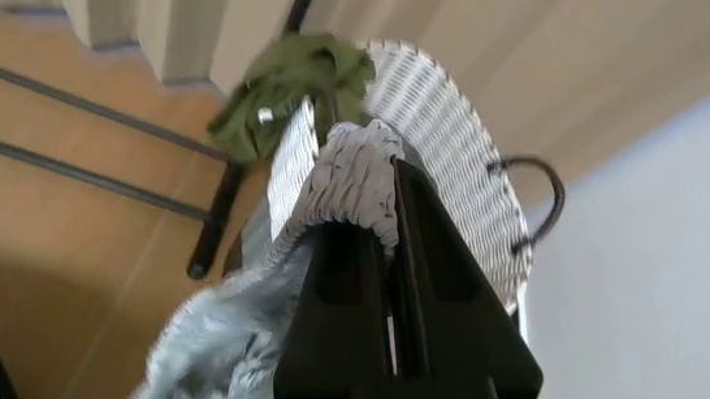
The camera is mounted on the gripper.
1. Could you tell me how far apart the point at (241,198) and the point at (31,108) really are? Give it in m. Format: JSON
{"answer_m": 0.413}
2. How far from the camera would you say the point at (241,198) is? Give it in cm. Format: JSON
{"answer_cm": 82.6}
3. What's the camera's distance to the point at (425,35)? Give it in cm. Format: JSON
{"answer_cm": 83.9}
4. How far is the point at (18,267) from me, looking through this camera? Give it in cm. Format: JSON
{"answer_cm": 64.4}
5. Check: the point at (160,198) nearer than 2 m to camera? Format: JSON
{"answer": true}
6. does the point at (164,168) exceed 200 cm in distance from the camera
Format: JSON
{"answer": false}
